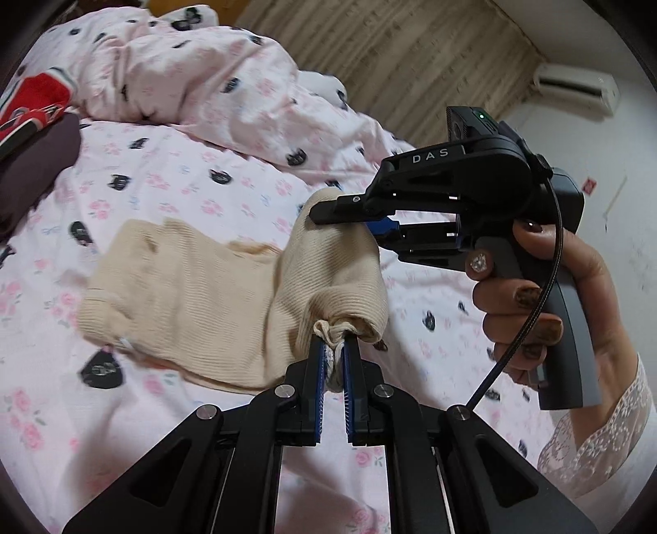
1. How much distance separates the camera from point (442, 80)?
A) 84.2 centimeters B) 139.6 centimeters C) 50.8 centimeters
B) 139.6 centimeters
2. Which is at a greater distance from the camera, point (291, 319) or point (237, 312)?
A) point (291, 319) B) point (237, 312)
B) point (237, 312)
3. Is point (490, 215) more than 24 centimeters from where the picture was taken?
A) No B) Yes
A) No
